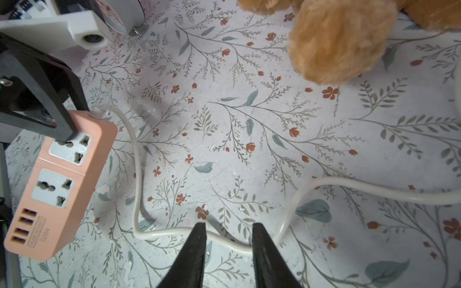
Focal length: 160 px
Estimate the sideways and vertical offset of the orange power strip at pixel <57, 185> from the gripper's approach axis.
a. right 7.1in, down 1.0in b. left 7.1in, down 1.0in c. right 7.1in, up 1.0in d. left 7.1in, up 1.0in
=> b. left 7.1in, down 1.0in
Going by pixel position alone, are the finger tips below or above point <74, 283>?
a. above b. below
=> a. above
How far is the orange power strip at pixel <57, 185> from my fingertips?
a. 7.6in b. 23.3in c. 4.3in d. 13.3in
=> a. 7.6in
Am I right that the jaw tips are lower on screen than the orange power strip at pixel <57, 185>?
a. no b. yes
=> b. yes
